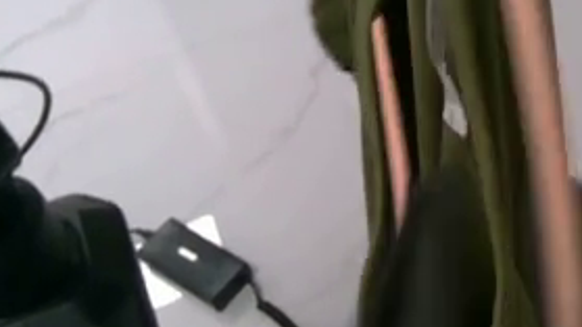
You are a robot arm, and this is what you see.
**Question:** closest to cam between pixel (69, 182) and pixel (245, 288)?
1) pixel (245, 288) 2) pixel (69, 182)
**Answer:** 1

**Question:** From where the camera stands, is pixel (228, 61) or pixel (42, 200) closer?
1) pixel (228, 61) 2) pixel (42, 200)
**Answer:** 2

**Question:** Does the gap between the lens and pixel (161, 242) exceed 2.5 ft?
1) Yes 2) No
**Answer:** 1

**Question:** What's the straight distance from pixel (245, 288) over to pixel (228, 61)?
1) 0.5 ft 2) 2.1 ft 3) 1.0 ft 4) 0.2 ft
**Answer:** 2

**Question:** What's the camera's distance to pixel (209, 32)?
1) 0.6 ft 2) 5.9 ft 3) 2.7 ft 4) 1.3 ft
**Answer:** 2

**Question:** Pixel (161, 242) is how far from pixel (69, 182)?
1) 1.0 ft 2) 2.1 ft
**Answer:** 1

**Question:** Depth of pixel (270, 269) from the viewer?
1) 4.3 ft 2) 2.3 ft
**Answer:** 1

